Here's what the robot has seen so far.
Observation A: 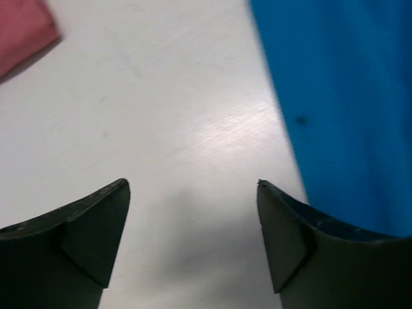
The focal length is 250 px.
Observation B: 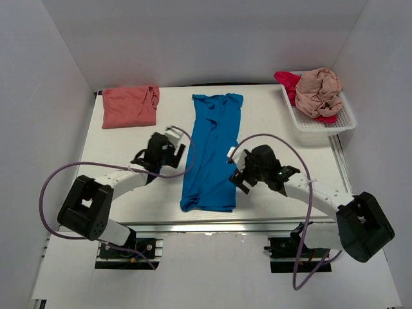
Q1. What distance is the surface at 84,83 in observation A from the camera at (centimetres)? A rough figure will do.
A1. Roughly 24 cm from the viewpoint.

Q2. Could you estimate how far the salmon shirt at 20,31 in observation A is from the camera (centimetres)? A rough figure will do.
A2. Approximately 23 cm.

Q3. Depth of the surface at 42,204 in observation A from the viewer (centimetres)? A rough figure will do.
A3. Estimated at 25 cm.

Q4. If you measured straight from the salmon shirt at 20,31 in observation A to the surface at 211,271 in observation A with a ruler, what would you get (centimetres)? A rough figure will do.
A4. approx 28 cm

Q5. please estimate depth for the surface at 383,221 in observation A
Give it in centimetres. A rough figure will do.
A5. I'd estimate 17 cm.

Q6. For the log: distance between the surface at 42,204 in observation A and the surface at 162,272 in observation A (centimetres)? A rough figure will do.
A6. That's roughly 14 cm.

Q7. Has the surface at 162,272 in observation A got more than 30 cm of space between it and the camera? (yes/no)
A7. no

